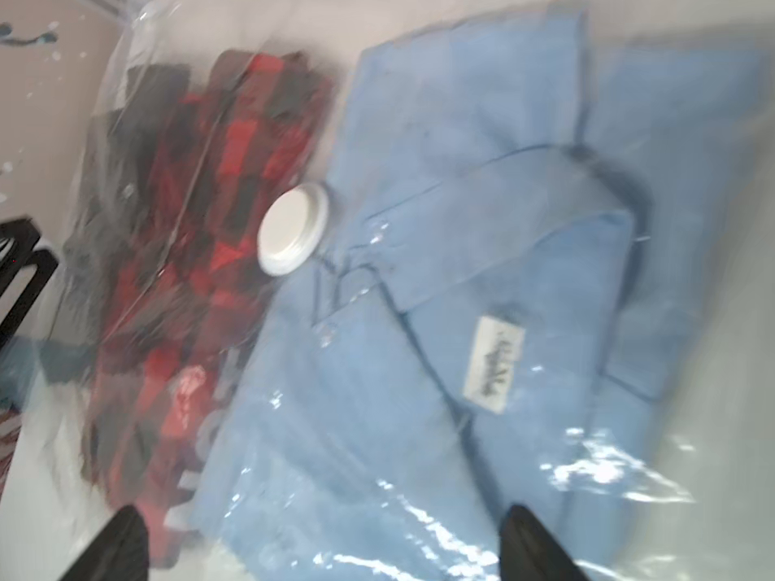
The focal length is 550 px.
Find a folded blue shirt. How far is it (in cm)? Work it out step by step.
Pixel: (505, 259)
Edge pixels: (287, 276), (660, 423)
Apparent size = √((660 - 287)² + (423 - 276)²) = 401 px
True size ≈ 17.6 cm
Depth = focal length × true size / apparent size = 550 × 17.6 / 401 = 24.1 cm
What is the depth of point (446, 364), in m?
0.231
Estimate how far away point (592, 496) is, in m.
0.197
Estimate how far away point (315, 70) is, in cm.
39.4
